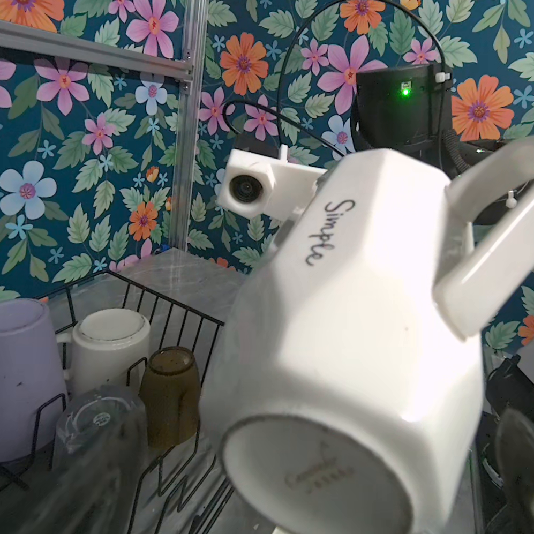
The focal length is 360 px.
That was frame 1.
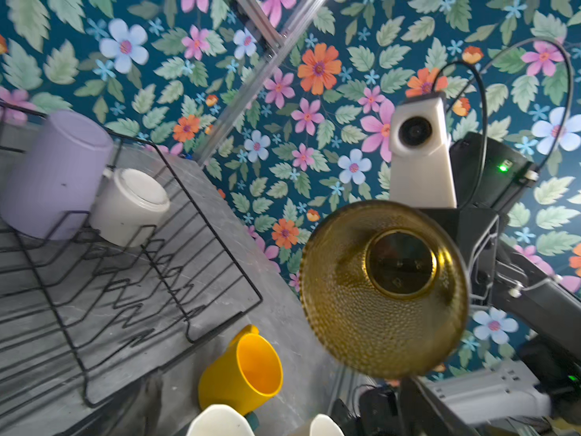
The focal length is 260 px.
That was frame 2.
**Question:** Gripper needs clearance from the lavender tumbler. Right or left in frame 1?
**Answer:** Right.

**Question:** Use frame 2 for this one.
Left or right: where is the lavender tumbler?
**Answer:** Left.

